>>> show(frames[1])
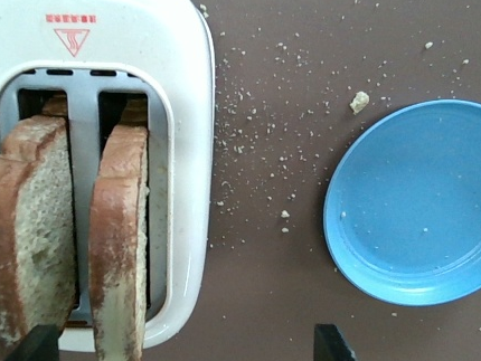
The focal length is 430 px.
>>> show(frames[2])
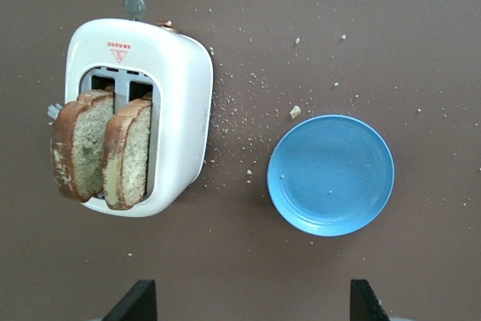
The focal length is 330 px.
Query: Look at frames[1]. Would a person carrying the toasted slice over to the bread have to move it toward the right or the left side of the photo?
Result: right
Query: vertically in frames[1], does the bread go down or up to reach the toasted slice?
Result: down
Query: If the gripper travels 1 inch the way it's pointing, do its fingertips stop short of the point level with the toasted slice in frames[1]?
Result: No
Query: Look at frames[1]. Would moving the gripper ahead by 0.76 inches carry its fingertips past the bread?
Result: Yes
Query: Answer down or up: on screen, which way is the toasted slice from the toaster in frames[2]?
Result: down
